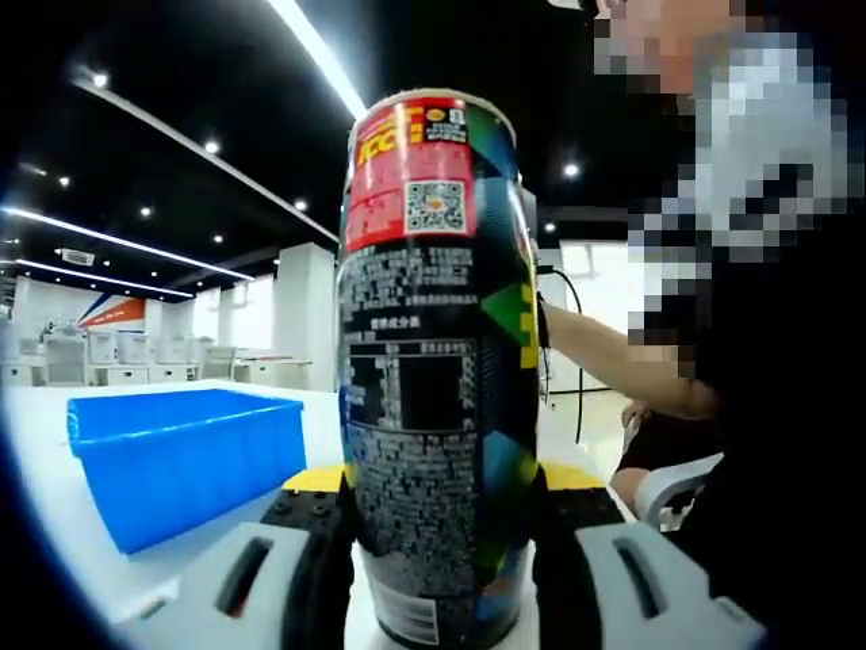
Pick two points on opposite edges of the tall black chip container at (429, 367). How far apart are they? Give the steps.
Physical size ≈ 5.6 cm
Edges: (339, 372), (537, 366)
Apparent size = √((537 - 339)² + (372 - 366)²) = 198 px
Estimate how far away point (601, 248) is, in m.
4.022
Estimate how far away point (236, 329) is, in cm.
487.4
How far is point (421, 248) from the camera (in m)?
0.068
